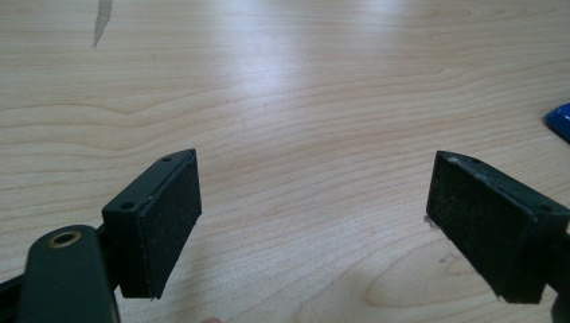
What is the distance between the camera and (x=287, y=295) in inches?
4.19

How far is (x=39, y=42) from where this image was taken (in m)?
0.18

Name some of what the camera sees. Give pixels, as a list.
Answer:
- stapler (561, 121)

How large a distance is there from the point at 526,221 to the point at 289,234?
79 millimetres

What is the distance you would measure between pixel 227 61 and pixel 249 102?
0.04m

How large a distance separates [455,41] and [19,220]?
0.32 metres

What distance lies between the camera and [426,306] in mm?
111

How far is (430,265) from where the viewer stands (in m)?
0.12

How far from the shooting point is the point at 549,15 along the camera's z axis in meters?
0.33

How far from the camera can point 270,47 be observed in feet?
0.68

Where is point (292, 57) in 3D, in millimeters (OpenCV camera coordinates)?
(5, -73, 205)

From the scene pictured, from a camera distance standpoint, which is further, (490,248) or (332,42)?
(332,42)

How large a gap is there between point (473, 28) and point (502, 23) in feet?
0.15

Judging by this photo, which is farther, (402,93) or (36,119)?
(402,93)

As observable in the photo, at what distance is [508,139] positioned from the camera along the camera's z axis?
0.18 metres

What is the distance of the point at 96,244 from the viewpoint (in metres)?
0.06

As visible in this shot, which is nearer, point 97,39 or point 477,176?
point 477,176

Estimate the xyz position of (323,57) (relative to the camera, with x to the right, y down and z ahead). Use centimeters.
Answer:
(2.7, -7.5, 21.0)
